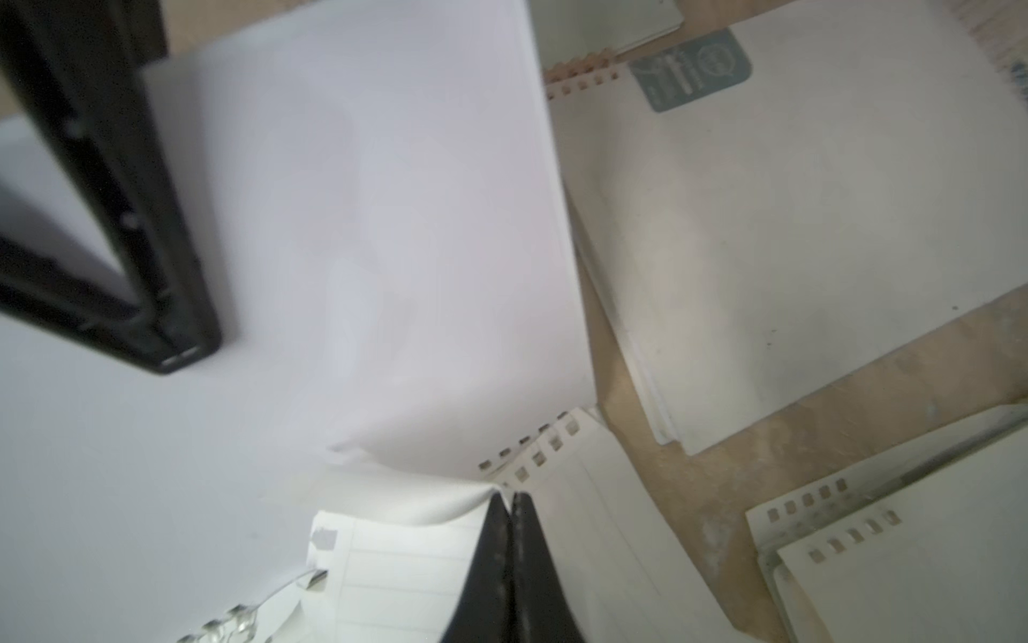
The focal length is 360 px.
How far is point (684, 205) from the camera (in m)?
0.188
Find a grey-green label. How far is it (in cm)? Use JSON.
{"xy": [689, 73], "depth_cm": 20.3}
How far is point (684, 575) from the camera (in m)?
0.161
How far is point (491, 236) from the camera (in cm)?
9.7
